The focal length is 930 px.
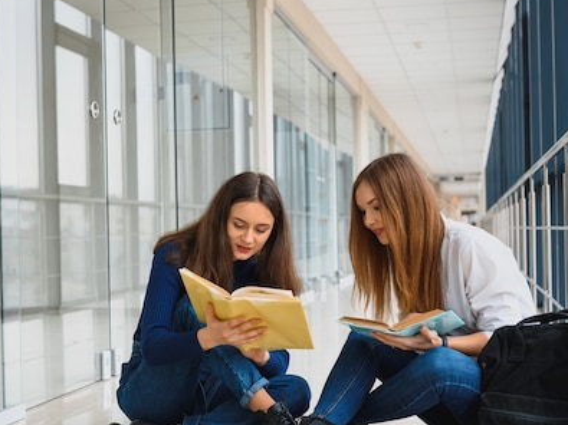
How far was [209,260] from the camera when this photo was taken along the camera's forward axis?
2.58m

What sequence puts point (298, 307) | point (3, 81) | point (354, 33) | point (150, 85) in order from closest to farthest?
point (298, 307) → point (3, 81) → point (150, 85) → point (354, 33)

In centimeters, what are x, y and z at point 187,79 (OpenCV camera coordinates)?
(-58, -80, 560)

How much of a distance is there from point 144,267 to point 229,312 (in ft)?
8.14

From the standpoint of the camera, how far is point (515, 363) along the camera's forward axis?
2.30 metres

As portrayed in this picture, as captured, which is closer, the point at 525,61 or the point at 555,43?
the point at 555,43

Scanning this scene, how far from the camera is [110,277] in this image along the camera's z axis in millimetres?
4348

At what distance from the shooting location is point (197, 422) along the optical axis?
264 centimetres

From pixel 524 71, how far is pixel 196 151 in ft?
14.5

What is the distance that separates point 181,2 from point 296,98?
3971 mm

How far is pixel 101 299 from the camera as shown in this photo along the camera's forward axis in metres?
4.27

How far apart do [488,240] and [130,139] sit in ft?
8.35

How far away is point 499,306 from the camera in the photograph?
8.01ft

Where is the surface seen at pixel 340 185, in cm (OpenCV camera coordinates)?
(75, -36, 1266)

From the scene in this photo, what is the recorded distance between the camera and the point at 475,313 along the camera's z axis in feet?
8.19

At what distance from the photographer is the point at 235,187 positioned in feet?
8.50

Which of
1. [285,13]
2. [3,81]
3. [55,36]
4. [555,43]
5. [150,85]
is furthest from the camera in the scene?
[285,13]

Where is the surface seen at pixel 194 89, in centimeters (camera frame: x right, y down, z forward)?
(-55, -76, 575)

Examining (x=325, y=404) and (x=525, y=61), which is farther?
(x=525, y=61)

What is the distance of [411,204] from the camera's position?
247 centimetres

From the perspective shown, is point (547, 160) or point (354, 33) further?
point (354, 33)

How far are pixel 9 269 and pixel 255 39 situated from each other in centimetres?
449

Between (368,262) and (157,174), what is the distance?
8.28 ft
